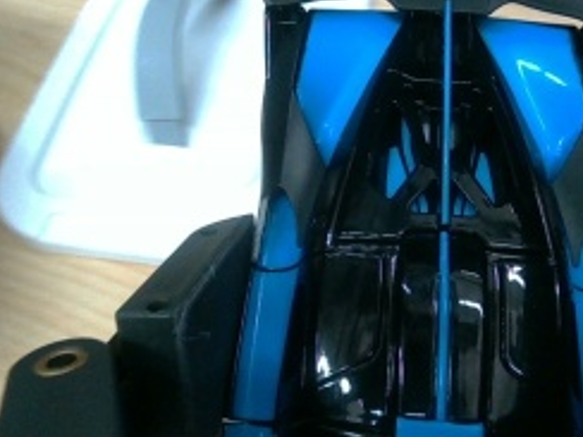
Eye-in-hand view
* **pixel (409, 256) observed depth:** 8.0cm.
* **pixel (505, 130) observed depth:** 8.3cm.
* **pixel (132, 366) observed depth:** 6.9cm.
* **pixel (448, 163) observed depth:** 8.2cm.
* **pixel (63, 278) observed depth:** 26.3cm.
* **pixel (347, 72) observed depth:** 8.7cm.
